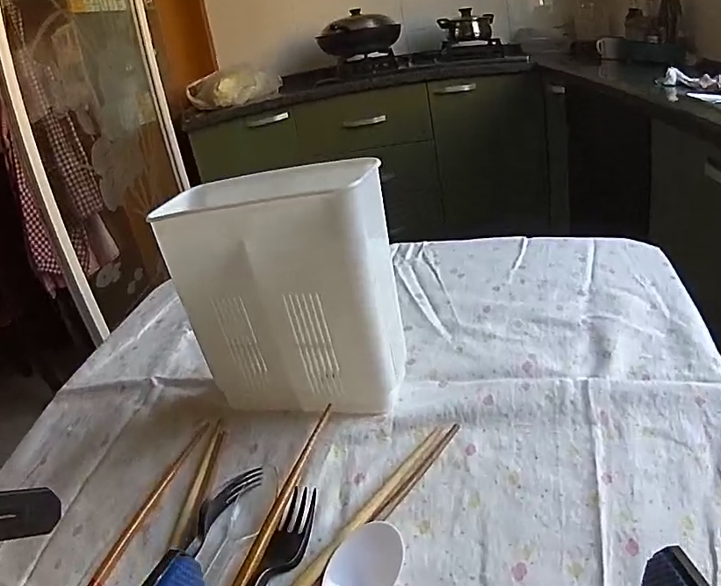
Tell me the distance from the viewpoint to the spot at pixel (632, 454).
28 cm.
Tell me the distance from the viewpoint to the spot at pixel (112, 298).
137 cm.
Tell me the distance from the viewpoint to the spot at pixel (111, 88).
146 cm.
